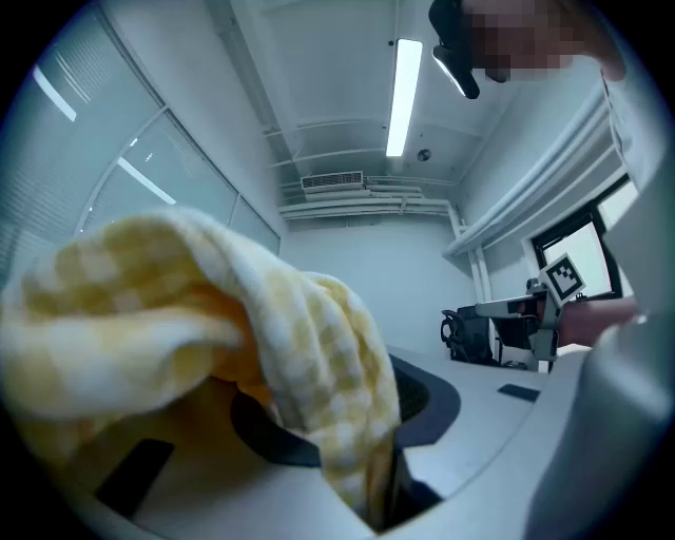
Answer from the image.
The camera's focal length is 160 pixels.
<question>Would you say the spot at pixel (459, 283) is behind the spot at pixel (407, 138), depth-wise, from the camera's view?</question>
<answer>yes</answer>
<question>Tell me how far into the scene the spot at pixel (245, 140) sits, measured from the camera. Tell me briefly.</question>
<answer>Maybe 1.47 m.</answer>
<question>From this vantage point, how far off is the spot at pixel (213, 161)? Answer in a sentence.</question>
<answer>It's about 1.07 m away.</answer>
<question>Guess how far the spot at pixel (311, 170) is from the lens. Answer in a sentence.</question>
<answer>It's roughly 2.55 m from the lens.</answer>
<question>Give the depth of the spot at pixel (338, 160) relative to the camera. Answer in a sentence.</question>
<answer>The spot at pixel (338, 160) sits about 2.37 m away.</answer>
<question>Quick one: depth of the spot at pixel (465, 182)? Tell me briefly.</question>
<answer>2.04 m.</answer>
